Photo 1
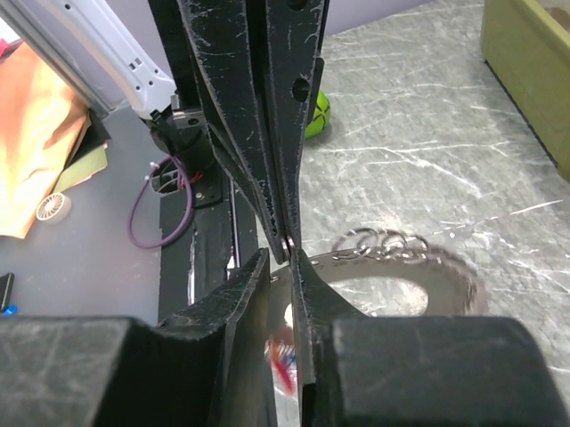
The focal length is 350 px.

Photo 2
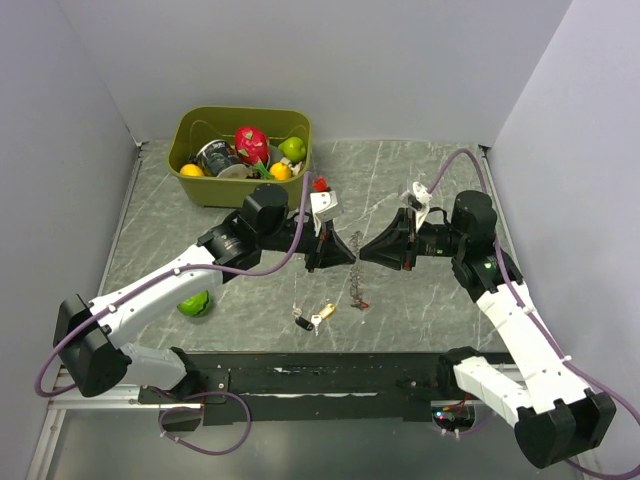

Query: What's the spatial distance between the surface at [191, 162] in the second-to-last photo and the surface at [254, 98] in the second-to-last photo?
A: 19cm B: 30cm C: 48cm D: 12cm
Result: C: 48cm
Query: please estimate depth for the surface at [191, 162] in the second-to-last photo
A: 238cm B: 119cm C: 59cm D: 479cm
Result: C: 59cm
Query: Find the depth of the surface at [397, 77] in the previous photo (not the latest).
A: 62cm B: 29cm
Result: A: 62cm
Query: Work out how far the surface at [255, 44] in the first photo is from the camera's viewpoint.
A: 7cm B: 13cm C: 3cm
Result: B: 13cm
